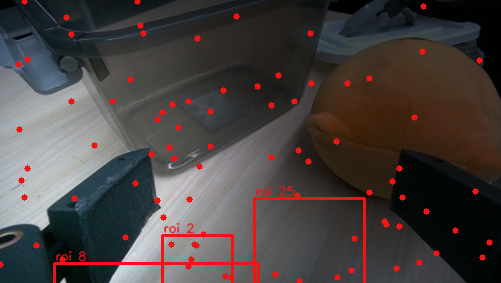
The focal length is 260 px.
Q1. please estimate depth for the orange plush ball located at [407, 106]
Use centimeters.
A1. About 14.7 centimeters.

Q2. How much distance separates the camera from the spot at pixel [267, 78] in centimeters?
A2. About 22.7 centimeters.

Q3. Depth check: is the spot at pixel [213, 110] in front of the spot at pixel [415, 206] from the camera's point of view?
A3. No.

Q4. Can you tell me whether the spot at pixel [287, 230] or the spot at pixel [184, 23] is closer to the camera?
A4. The spot at pixel [184, 23].

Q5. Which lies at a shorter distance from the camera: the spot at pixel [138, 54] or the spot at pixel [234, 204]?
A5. The spot at pixel [138, 54].

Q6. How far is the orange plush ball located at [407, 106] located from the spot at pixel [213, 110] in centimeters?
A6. About 13.4 centimeters.

